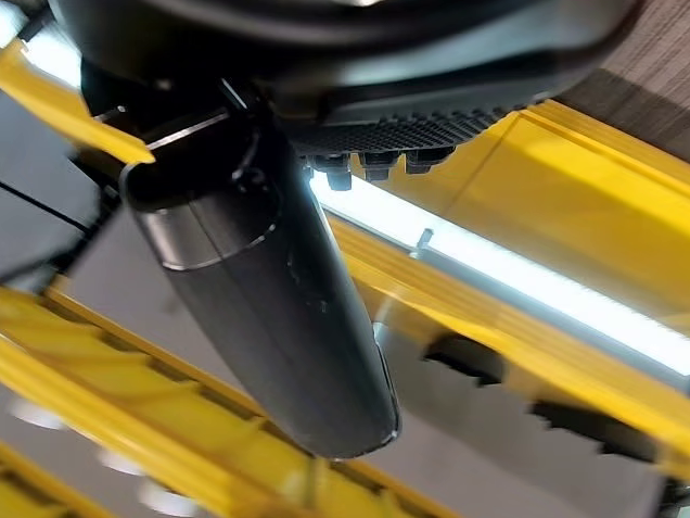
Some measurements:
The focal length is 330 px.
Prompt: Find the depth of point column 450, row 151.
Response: It's about 0.118 metres away.

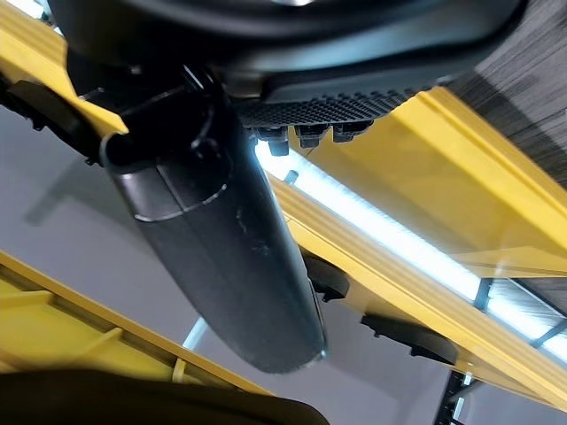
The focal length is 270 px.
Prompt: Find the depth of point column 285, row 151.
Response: It's about 0.162 metres away.

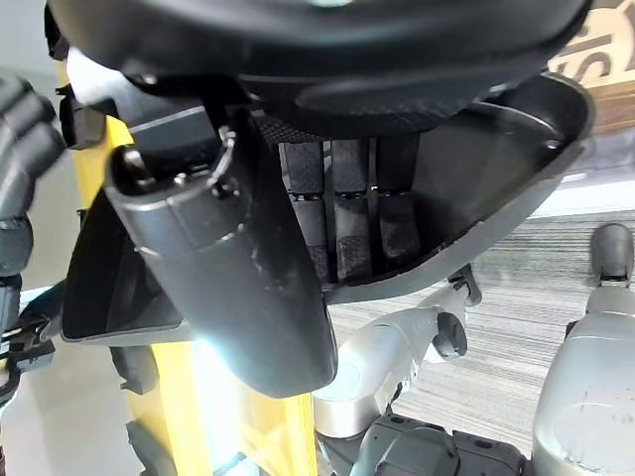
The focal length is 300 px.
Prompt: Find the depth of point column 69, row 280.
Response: It's about 0.218 metres away.

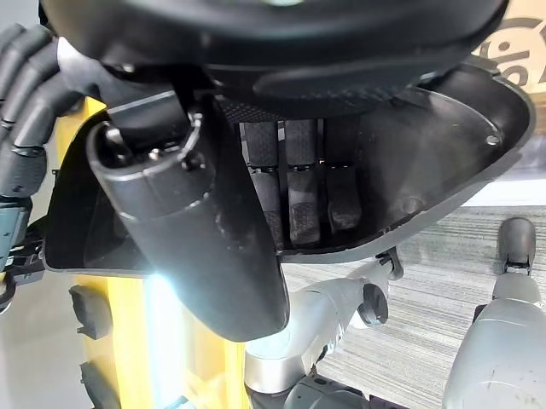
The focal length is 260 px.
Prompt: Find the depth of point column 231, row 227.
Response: It's about 0.076 metres away.

